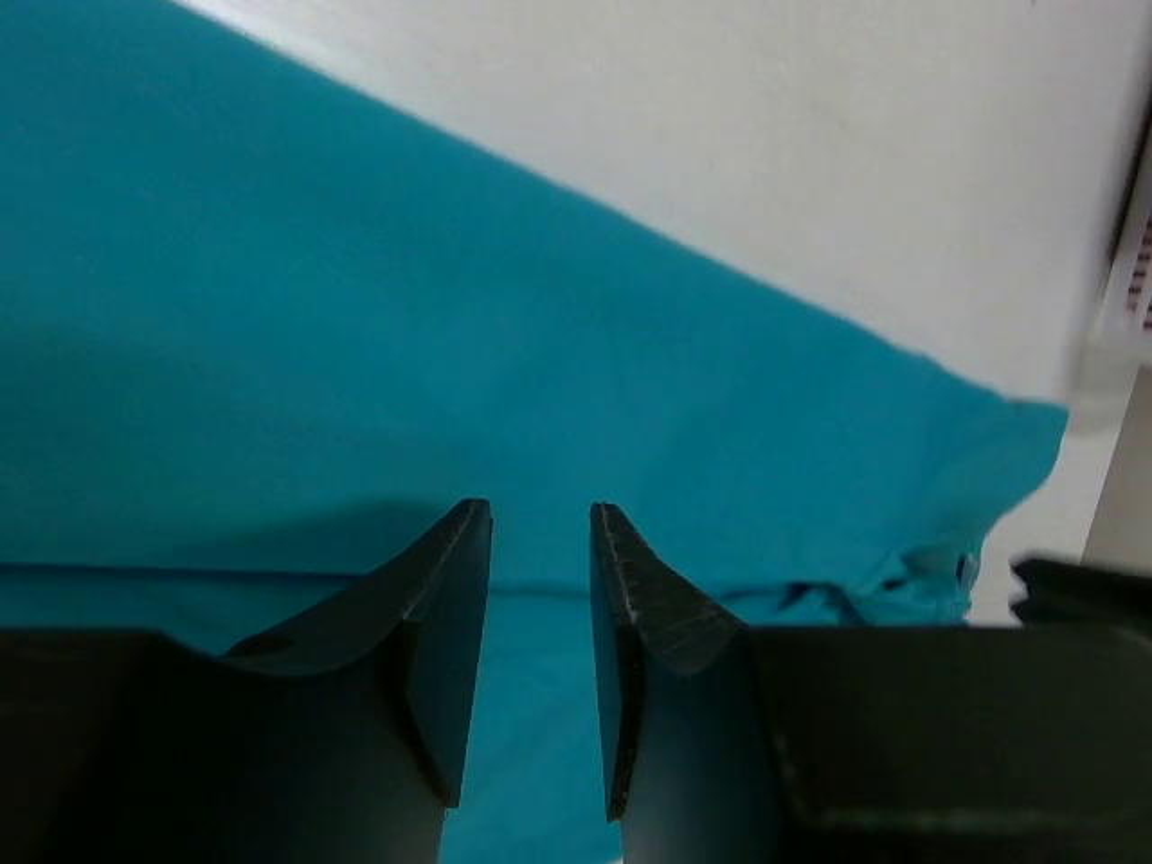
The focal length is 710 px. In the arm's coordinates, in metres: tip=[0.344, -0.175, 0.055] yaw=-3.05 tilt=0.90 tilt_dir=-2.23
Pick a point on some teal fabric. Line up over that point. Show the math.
Teal fabric: at (301, 323)
Spot straight below the gripper: (446, 476)
Error right in the picture ≈ -0.032 m
Error up in the picture ≈ 0.041 m
Picture right, in the arm's axes = (cos(yaw), sin(yaw)) = (cos(-3.05), sin(-3.05)) = (-0.996, -0.091)
Picture up, in the arm's axes = (-sin(yaw), cos(yaw)) = (0.091, -0.996)
Move = error right × picture right + error up × picture up = -0.032 × (-0.996, -0.091) + 0.041 × (0.091, -0.996) = (0.036, -0.038) m
New position = tip + move = (0.344, -0.175) + (0.036, -0.038) = (0.380, -0.213) m
Length of the move = √(0.036² + (-0.038)²) = 0.052 m
Already lined up (within 0.02 m)? 0.052 ≥ 0.02, so no
